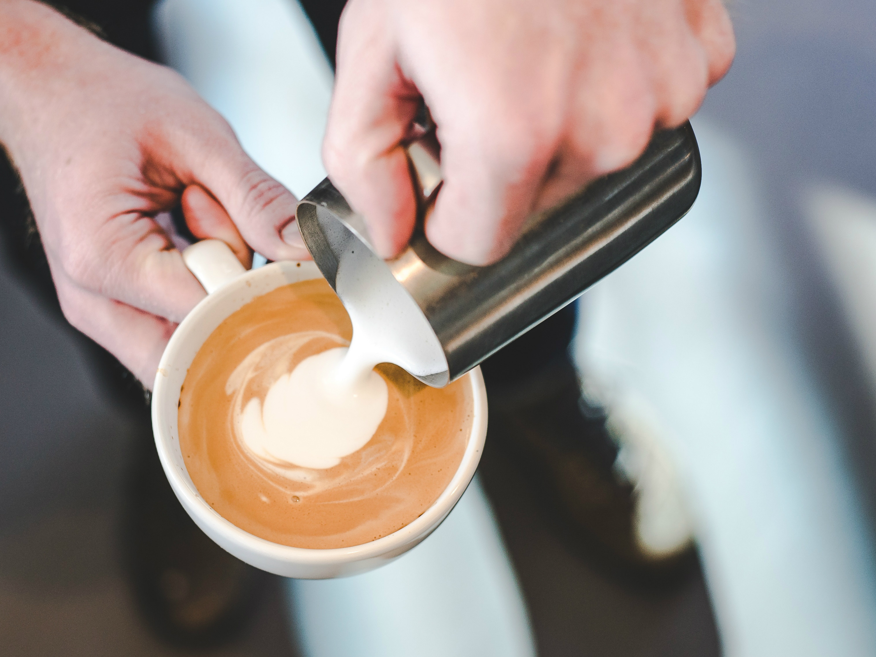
Operator: 2 inches of clearance, enough for the white ceramic mug at pixel x=170, y=454?
Robot: no
Operator: Need the stainless steel milk pitcher at pixel x=533, y=257's length. Use inches. Digits only.
Robot: 3.7
Operator: distance from camera to the white ceramic mug at pixel x=170, y=454? Use inches. Digits only.
Robot: 9.8
